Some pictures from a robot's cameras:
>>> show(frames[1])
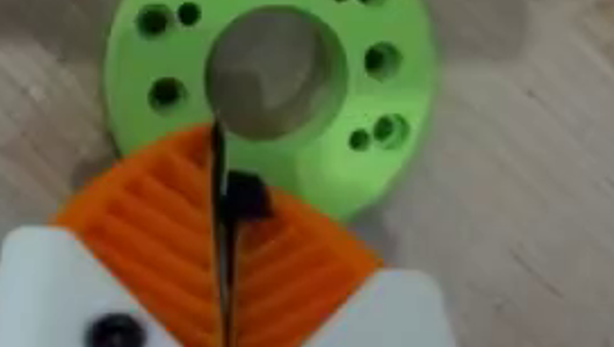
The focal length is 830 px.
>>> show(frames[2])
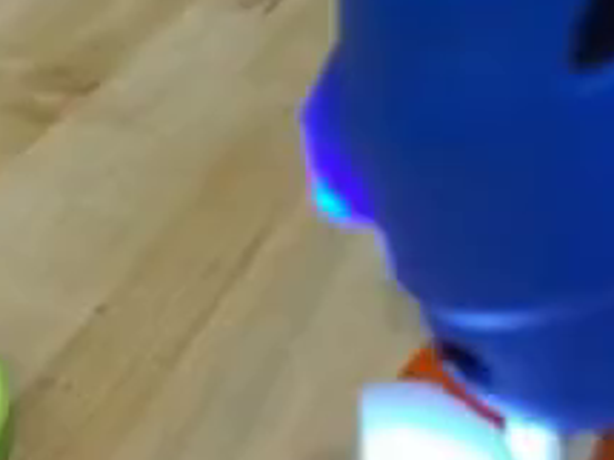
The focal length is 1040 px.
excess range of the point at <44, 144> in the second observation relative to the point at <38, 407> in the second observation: 14.0 cm
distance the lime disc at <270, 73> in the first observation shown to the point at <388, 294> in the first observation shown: 10.5 cm
